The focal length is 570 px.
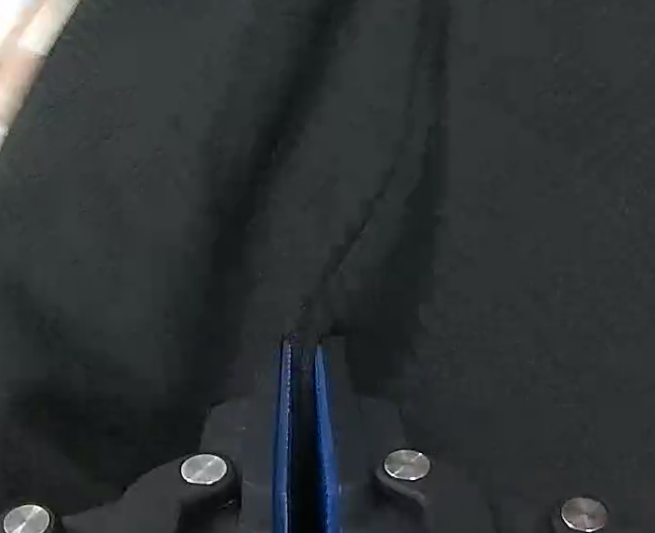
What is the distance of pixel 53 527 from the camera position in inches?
2.55

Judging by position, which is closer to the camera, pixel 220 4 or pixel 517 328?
pixel 517 328

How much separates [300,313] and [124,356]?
0.164 feet

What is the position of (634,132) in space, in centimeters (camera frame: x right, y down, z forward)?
(9.3, -3.8, 15.1)

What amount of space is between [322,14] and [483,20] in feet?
0.19

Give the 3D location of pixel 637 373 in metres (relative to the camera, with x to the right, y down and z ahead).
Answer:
(0.075, 0.027, 0.121)

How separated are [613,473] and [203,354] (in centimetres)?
10.6

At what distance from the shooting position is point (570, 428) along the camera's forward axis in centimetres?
12.0

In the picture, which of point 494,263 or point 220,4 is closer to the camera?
point 494,263

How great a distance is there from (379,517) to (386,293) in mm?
81

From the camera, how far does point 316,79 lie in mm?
186

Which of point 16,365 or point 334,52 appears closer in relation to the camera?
point 16,365

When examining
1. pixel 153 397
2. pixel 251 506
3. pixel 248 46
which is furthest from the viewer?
pixel 248 46

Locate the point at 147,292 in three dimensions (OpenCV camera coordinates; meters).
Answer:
(-0.050, 0.008, 0.154)

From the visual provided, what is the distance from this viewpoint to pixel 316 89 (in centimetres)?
18.4

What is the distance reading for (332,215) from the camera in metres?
0.16

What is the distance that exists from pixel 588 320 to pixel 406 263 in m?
0.05

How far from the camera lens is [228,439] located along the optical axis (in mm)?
89

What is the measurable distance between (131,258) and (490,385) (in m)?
0.10

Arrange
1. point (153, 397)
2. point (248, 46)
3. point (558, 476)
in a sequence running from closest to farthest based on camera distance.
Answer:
point (558, 476), point (153, 397), point (248, 46)

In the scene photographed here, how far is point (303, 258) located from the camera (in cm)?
15.5

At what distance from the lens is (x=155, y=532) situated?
0.07m

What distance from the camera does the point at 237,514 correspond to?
73 mm
